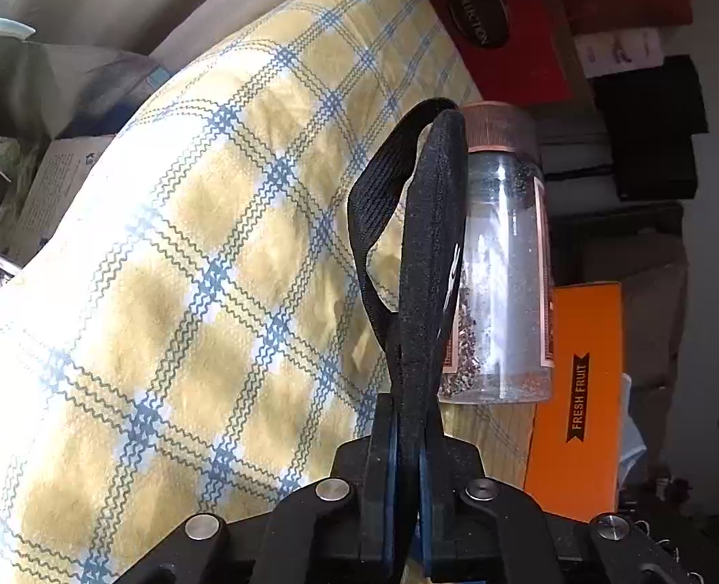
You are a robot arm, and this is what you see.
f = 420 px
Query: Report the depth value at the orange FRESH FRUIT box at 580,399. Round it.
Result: Around 0.37 m.
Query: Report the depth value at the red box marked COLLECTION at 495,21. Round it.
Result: Around 0.45 m.
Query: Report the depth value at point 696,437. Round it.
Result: Around 1.87 m.
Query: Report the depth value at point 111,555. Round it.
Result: Around 0.08 m.
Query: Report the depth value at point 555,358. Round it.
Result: Around 0.42 m.
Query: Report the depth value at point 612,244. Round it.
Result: Around 1.08 m.
